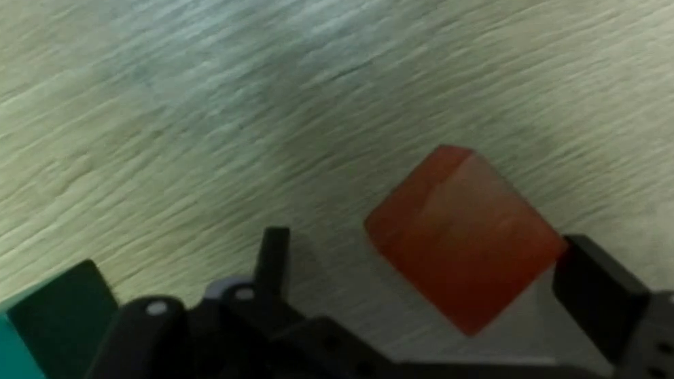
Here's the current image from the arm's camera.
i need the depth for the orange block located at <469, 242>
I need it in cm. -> Roughly 14.1 cm
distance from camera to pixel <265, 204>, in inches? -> Roughly 6.8 in
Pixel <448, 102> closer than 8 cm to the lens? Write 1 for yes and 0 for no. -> 0
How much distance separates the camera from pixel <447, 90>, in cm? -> Roughly 17.2 cm
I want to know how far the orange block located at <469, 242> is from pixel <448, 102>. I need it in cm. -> Roughly 5.5 cm
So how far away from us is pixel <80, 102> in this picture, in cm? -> Roughly 16.5 cm
